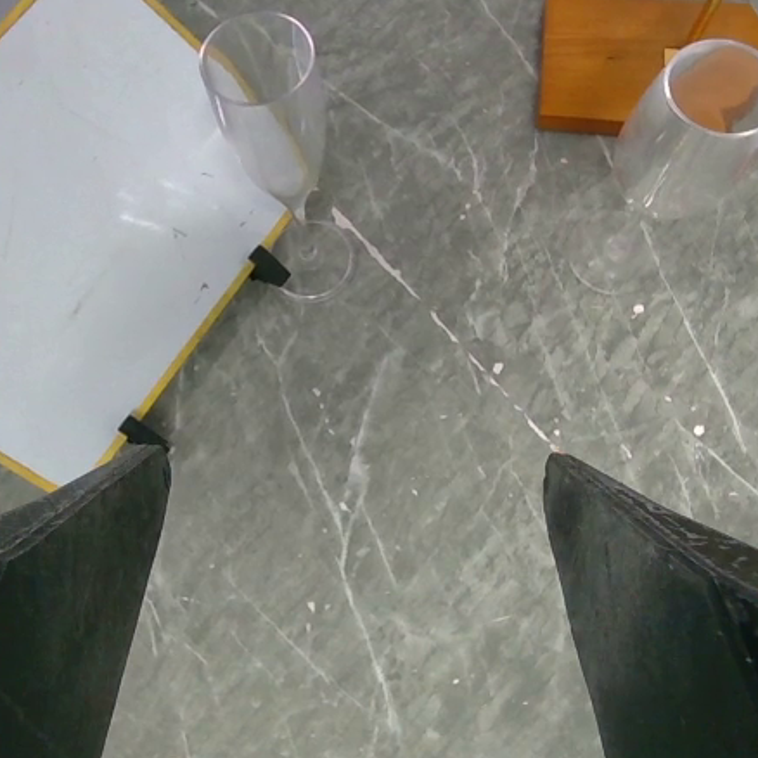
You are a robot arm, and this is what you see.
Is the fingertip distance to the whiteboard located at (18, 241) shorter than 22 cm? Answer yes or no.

No

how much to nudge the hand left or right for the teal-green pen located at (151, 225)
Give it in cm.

This photo doesn't show any teal-green pen.

